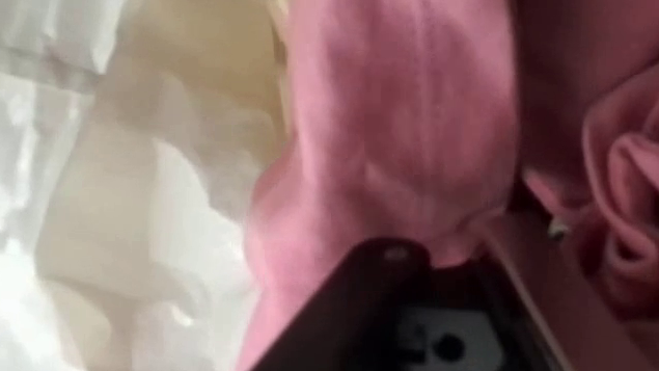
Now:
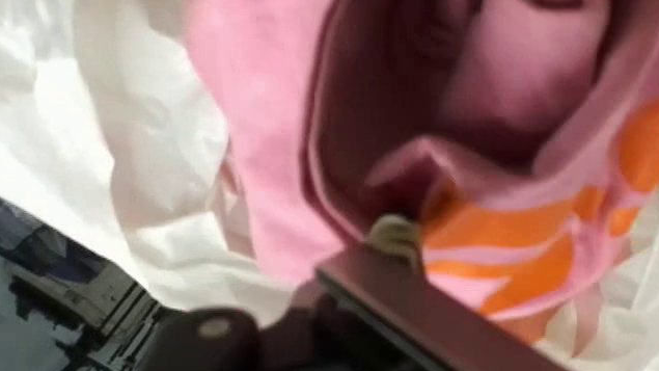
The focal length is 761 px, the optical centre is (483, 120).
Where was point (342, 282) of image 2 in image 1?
on the gripper
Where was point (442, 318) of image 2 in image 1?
on the gripper
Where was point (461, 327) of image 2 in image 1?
on the gripper
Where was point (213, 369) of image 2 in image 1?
on the gripper
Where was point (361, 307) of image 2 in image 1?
on the gripper
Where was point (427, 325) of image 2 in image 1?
on the gripper
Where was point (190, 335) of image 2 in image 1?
on the gripper
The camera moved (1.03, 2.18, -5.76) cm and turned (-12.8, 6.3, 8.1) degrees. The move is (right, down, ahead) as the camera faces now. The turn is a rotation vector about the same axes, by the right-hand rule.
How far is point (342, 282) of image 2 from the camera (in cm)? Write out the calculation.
Same point in image 1: it moves with the camera, so can't triangulate
Depth by eye ≈ 11.5 cm
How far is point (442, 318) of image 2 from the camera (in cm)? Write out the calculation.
Same point in image 1: it moves with the camera, so can't triangulate
Depth by eye ≈ 10.2 cm
